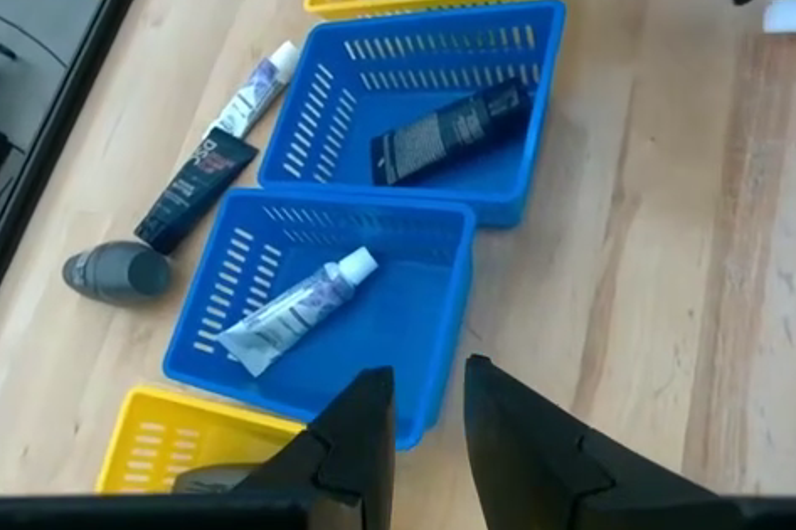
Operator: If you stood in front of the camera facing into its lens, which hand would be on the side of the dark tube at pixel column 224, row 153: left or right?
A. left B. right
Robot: B. right
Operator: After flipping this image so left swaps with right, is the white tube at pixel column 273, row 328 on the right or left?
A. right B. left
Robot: A. right
